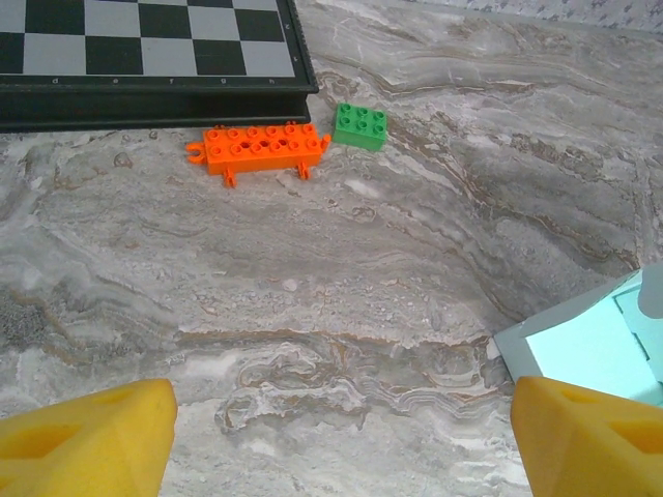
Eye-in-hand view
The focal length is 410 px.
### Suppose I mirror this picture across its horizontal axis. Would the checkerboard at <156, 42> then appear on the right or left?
left

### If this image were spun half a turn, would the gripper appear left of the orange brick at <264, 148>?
yes

